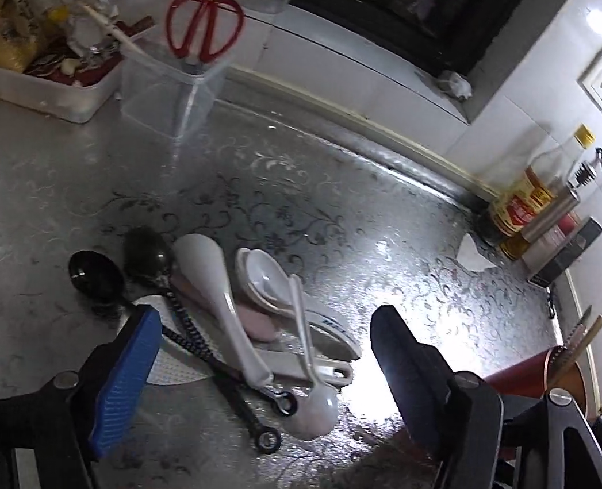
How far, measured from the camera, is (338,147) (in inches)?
18.85

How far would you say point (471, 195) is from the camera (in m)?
0.54

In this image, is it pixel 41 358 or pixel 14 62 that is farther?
pixel 14 62

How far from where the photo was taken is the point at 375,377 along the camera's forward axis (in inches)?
12.33

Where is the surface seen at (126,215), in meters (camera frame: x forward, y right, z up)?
(0.288, -0.156, 0.025)

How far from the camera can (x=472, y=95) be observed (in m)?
0.45

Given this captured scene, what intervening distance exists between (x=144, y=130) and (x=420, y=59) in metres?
0.42

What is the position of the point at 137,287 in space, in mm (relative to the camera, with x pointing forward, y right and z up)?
(259, -130, -36)

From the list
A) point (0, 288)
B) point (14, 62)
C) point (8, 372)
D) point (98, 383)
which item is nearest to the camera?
point (98, 383)

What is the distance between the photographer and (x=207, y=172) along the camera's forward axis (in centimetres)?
35.7

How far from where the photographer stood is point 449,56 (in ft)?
1.52

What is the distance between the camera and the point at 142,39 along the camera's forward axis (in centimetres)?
30.4

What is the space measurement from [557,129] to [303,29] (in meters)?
0.42

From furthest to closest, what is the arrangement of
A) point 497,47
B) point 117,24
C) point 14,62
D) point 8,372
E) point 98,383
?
1. point 497,47
2. point 117,24
3. point 14,62
4. point 8,372
5. point 98,383

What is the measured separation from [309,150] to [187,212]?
7.91 inches

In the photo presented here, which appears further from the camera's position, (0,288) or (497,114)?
(497,114)

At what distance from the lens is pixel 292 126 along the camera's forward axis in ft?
1.50

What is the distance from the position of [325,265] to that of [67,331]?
9.78 inches

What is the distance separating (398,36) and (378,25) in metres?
0.04

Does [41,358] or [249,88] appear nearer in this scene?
[41,358]

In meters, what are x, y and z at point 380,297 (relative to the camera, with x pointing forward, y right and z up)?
(0.369, 0.086, -0.057)

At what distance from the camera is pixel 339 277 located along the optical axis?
359mm

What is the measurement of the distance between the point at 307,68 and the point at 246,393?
1.222ft
